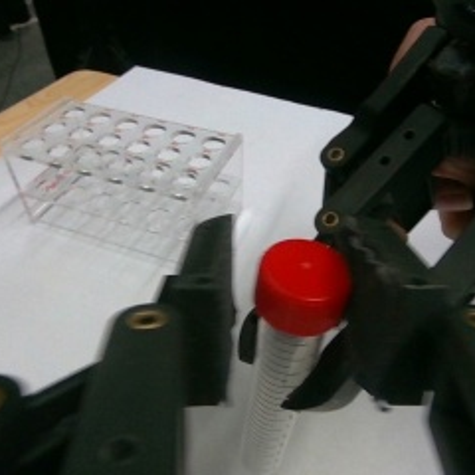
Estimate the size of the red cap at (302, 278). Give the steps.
Physical span ≈ 2.2 cm
Endpoints: (302, 240), (302, 335)
Span in pixels = 335 - 240 = 95 px
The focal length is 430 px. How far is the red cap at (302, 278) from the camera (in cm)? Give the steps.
Depth = focal length * physical span / span in pixels = 430 * 2.2 / 95 = 10.0 cm
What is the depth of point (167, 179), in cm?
28.2
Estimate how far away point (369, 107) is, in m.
0.14
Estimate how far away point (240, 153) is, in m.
0.33
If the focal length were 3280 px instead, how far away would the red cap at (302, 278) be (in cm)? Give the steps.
Depth = focal length * physical span / span in pixels = 3280 * 2.2 / 95 = 76.0 cm
